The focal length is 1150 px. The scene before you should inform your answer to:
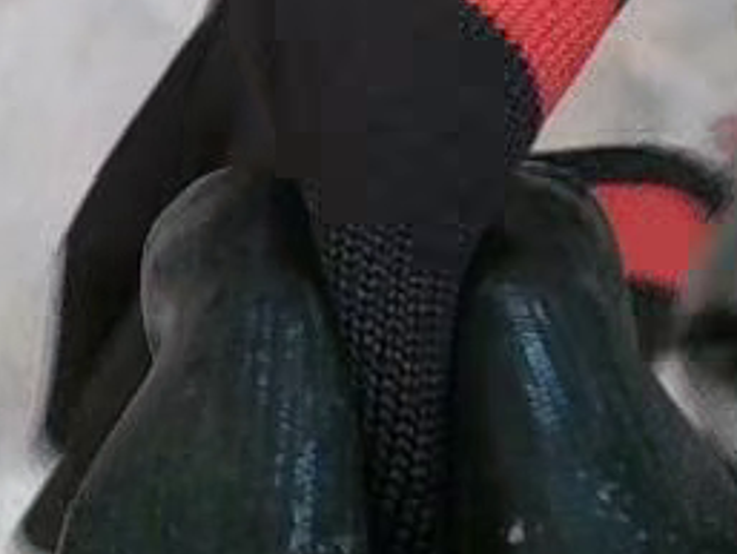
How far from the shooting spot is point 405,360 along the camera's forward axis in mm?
67

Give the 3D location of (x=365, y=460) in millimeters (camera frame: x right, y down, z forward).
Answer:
(0, 10, 65)

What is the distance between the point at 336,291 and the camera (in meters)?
0.068

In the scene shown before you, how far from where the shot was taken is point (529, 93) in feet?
0.240

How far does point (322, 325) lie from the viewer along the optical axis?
6.6 centimetres

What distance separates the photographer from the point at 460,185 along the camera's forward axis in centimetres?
7.1

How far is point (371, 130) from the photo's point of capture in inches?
2.74

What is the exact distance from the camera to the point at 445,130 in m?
0.070

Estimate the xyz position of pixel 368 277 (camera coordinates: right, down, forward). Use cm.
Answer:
(0.0, 0.0, 6.8)

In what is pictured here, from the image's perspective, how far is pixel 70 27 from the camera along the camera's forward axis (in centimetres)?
101.0

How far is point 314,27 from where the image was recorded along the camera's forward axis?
70 mm
